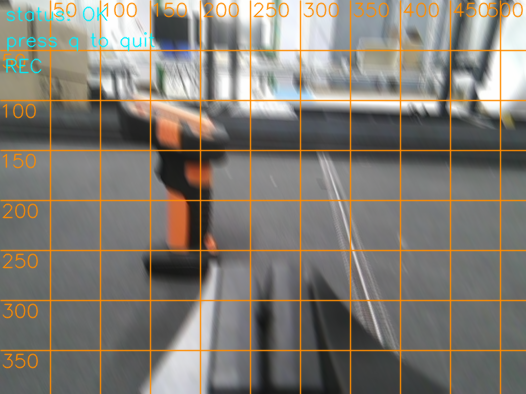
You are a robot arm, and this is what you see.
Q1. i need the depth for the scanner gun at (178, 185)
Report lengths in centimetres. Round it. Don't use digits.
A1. Forty centimetres

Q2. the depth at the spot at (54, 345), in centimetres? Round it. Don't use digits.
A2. Thirty-three centimetres

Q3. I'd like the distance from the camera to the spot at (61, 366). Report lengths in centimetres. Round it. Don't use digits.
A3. Thirty-one centimetres

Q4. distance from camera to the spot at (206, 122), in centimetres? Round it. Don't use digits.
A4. Thirty-nine centimetres

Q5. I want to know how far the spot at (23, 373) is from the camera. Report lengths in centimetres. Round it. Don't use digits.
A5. Thirty centimetres

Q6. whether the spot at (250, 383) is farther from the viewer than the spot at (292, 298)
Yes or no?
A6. No

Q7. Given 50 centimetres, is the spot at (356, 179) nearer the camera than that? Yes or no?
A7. No

